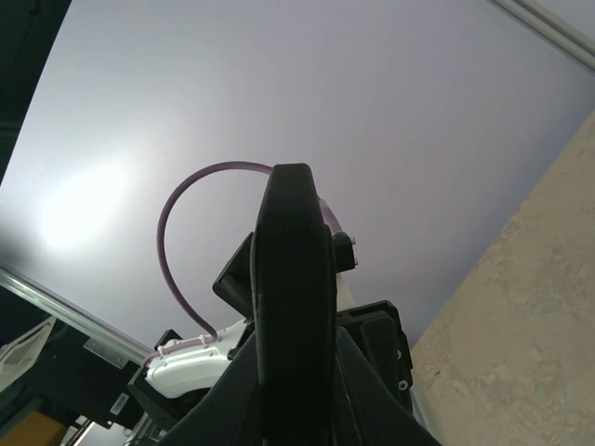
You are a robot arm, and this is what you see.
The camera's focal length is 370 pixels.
Give me the depth of the point at 261,182. [cm] A rough figure will do. Spell it out.
seventy-five centimetres
Which one is more distant from the lens: the point at 463,320 or the case at 292,278?
the point at 463,320
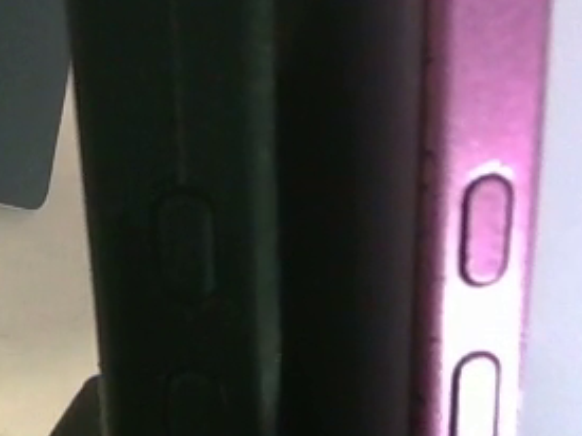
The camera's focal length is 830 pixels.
Give me the depth of the point at 39,331. [cm] A rough figure will do. Spell it out.
thirty-nine centimetres
Which one is more distant from the lens: the point at 9,83 or the point at 343,119?
the point at 9,83
